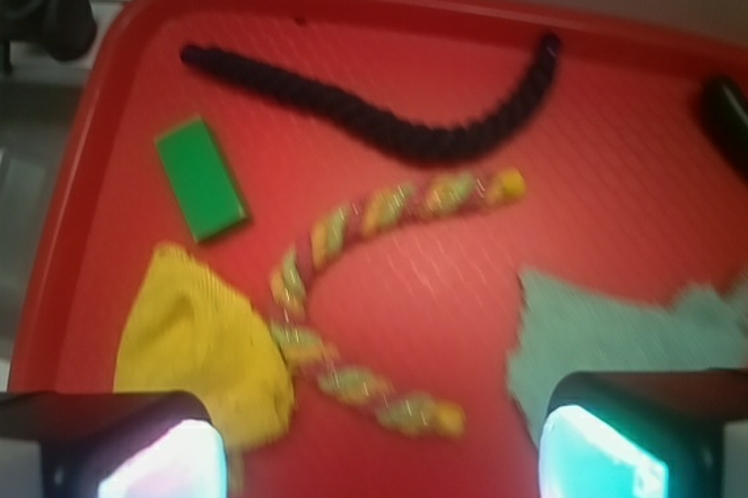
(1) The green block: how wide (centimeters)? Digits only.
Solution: 3.1
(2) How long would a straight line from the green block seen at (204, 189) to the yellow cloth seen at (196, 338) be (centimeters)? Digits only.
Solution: 7.6
